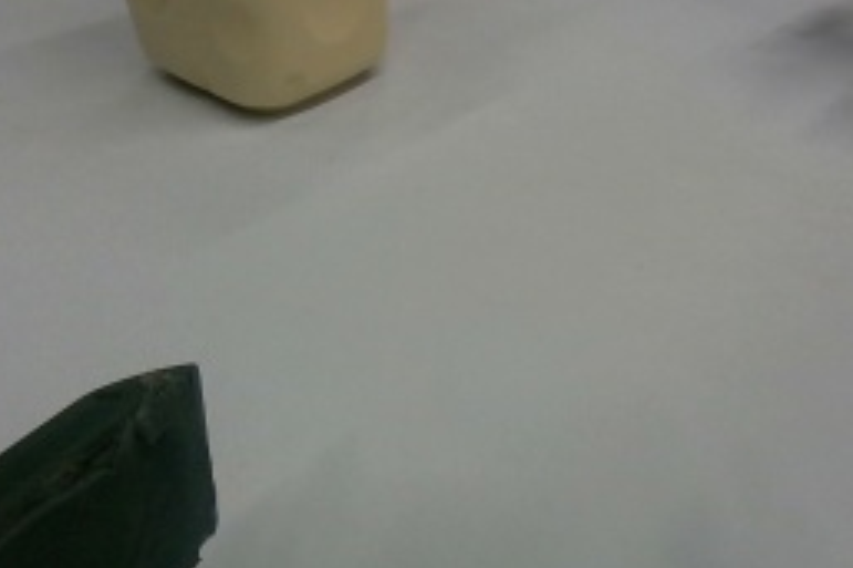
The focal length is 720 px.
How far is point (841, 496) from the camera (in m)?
0.182
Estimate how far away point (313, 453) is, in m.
0.178
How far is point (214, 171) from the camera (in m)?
0.256
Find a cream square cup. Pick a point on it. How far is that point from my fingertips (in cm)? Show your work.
Where the fingertips would meet: at (559, 417), depth ~ 11.4 cm
Cream square cup: at (267, 34), depth ~ 25.7 cm
Ahead = object depth - fingertip depth = 25.7 - 11.4 = 14.3 cm
Right of the fingertips ~ -9.2 cm
Down from the fingertips ~ -12.7 cm
Distance = sqrt(ahead**2 + right**2 + down**2) = sqrt(14.3**2 + (-9.2)**2 + (-12.7)**2) = 21.2 cm
